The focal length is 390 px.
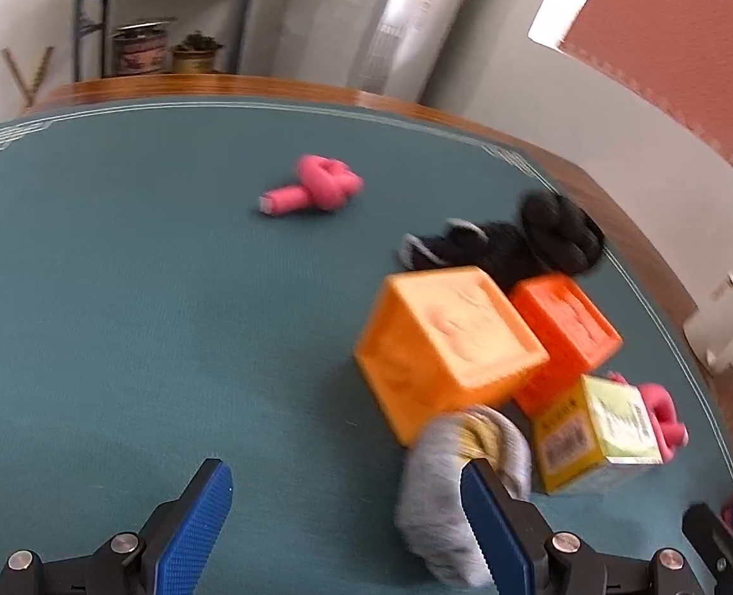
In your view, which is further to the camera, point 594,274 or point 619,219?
point 619,219

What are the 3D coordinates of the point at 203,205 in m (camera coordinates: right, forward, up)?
(-0.107, 0.243, 0.065)

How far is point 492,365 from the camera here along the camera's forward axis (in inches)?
5.58

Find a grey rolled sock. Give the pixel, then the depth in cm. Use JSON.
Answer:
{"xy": [441, 485], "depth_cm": 11.8}

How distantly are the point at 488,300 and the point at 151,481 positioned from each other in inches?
6.26

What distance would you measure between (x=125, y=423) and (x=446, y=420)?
0.127 meters

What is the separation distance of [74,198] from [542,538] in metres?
0.316

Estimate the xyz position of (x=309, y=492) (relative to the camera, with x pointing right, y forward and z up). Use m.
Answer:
(-0.022, 0.135, -0.074)

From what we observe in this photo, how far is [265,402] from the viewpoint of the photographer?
0.158 meters

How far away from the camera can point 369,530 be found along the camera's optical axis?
13.1cm

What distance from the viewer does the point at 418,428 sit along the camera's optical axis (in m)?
0.151

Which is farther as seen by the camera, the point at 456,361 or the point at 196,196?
the point at 196,196

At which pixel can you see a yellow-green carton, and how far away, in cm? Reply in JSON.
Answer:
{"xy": [601, 433], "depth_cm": 14.2}

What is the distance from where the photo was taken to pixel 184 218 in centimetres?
22.7

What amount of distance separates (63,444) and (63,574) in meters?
0.086

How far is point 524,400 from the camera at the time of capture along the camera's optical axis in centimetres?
19.4

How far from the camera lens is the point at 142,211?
0.224m

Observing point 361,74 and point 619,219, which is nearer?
point 619,219

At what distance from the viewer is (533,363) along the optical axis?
0.481 feet
